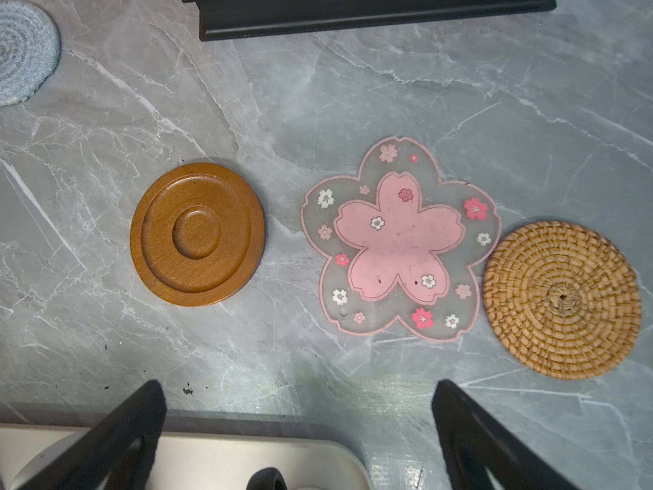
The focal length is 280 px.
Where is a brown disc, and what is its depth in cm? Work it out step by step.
Location: (199, 227)
Edge pixels: (197, 163), (197, 306)
Size in the image = 306 − 163 = 143 px
Physical size ≈ 10.8 cm
Distance from the camera = focal length × physical size ÷ size in the image = 280 × 10.8 ÷ 143 = 21.1 cm
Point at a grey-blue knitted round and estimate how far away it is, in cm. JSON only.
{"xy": [3, 50], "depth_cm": 26.1}
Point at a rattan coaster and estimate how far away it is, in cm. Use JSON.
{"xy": [561, 291], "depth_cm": 20.3}
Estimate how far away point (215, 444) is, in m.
0.197
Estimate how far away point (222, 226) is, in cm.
22.2
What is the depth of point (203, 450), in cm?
20.3
